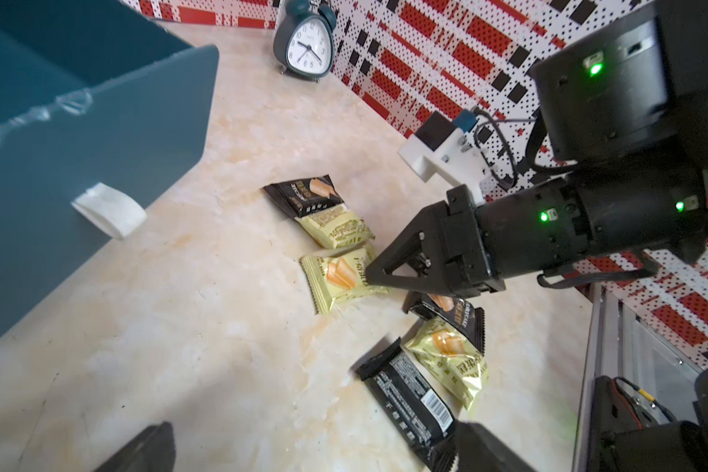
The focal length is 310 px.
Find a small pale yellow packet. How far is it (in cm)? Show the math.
Pixel: (441, 348)
Edge pixels: (435, 377), (470, 343)
Size in the image = √((470 − 435)² + (377 − 343)²) = 49 px
True size ≈ 4.1 cm
Distance from the camera = focal length × true size ÷ size in the image = 310 × 4.1 ÷ 49 = 25.9 cm
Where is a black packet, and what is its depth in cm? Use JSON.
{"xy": [417, 411], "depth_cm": 23.1}
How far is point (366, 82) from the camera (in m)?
0.612
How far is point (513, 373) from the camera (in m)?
0.311
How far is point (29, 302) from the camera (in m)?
0.118
